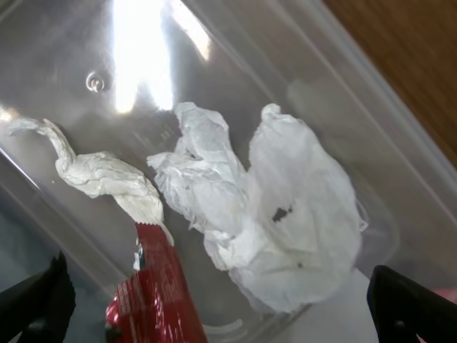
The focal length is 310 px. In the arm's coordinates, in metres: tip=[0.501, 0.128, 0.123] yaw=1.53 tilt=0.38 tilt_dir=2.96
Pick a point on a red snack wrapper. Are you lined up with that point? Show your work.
Red snack wrapper: at (151, 315)
Going straight down, the gripper lands at: (210, 214)
Offset right in the picture ≈ -0.029 m
Offset up in the picture ≈ -0.042 m
Picture right, in the arm's axes = (cos(yaw), sin(yaw)) = (cos(1.53), sin(1.53)) = (0.041, 0.999)
Picture up, in the arm's axes = (-sin(yaw), cos(yaw)) = (-0.999, 0.041)
Move = offset right * picture right + offset up * picture up = -0.029 * (0.041, 0.999) + (-0.042) * (-0.999, 0.041) = (0.041, -0.031) m
Goal = tip + move = (0.501, 0.128) + (0.041, -0.031) = (0.542, 0.097) m
Length of the move = sqrt(0.041^2 + (-0.031)^2) = 0.051 m
Lined up (within 0.02 m)? 0.051 >= 0.02, so no
